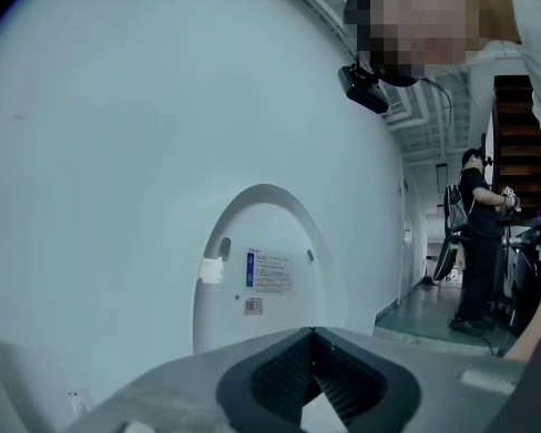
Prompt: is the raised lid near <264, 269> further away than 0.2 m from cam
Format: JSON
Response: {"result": true}

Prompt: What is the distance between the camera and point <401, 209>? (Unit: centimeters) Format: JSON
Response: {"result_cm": 180.7}

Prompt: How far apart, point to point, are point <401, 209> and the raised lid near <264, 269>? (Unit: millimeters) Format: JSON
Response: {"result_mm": 2255}

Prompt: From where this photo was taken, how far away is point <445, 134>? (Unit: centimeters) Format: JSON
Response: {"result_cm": 147.9}

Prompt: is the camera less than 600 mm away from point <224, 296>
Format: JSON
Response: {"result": true}

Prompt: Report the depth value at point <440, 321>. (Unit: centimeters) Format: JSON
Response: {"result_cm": 82.8}

